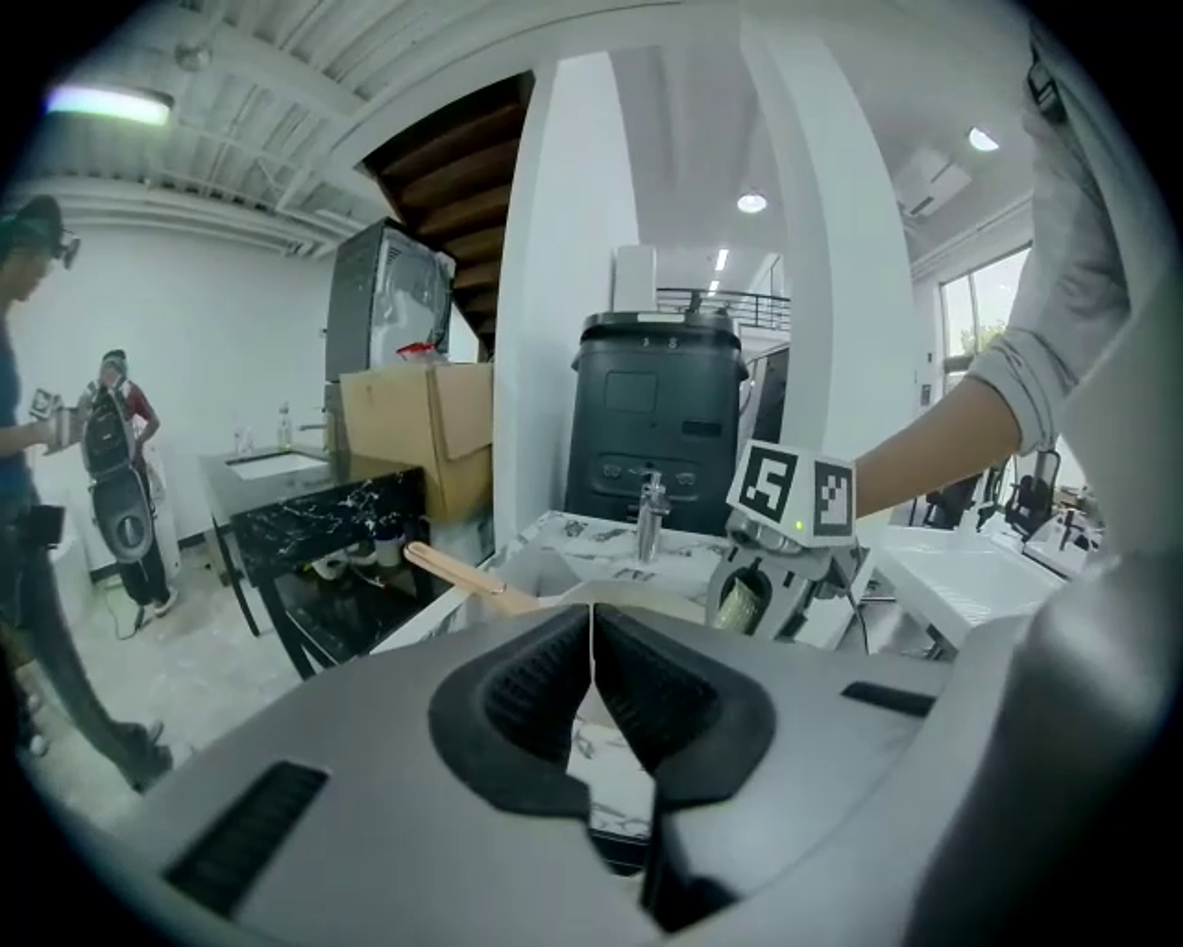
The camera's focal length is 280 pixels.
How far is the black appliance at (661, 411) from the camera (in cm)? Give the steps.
Real span ≈ 55.5 cm
Opposite edges: (575, 403), (739, 420)
Apparent span = √((739 − 575)² + (420 − 403)²) = 165 px
Distance from the camera = focal length × real span ÷ apparent span = 280 × 55.5 ÷ 165 = 94.2 cm
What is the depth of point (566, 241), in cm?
102.8
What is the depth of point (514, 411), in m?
0.891
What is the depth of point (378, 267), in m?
1.049
